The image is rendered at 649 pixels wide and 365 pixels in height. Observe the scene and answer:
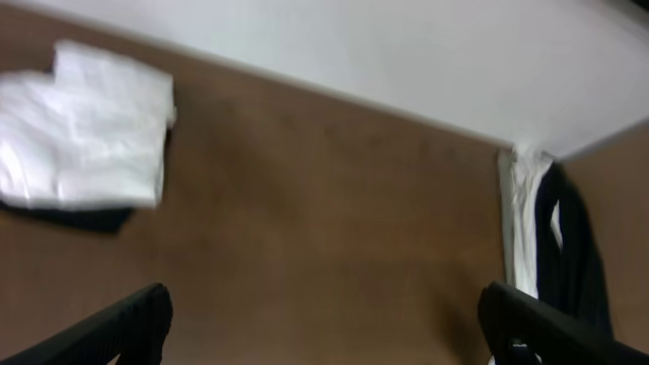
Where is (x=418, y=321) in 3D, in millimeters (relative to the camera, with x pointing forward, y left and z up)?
(570, -159, -242)

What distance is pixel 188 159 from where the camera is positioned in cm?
51.2

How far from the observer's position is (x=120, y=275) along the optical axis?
0.415 m

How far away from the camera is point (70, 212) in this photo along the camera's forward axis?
0.413 metres

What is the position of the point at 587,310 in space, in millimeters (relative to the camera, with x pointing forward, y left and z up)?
(724, -580, -284)

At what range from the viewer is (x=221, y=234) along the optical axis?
488 millimetres

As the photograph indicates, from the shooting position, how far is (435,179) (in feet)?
2.395

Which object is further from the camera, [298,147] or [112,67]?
[298,147]

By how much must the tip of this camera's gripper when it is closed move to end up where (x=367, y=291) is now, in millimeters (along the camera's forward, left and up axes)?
(457, -70, -148)

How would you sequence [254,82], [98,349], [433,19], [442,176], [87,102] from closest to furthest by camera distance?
[98,349]
[87,102]
[433,19]
[254,82]
[442,176]

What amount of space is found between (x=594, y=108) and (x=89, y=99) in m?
1.045

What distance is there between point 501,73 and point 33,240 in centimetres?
83.9

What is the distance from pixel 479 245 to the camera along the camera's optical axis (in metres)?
0.707

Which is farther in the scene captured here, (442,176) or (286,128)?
(442,176)

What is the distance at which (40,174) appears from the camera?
1.200 feet

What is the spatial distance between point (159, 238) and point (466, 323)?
1.807ft

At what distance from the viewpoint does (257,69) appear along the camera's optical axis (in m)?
0.644

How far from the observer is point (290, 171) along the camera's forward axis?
582 mm

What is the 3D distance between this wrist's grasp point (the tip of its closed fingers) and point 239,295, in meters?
0.409

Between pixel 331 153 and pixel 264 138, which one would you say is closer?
pixel 264 138

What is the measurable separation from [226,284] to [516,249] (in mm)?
615

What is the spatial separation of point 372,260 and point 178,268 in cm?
31.3

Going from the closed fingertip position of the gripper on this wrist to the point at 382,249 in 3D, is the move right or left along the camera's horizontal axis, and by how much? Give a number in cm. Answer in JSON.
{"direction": "right", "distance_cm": 10.3}

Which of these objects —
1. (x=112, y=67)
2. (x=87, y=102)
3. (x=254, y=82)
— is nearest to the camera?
(x=87, y=102)

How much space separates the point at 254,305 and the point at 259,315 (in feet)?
0.052

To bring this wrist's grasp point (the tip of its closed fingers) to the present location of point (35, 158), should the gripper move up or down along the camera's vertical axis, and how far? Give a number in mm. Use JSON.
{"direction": "up", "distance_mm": 61}

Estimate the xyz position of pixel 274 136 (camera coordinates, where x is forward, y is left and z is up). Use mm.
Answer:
(597, 95, 84)
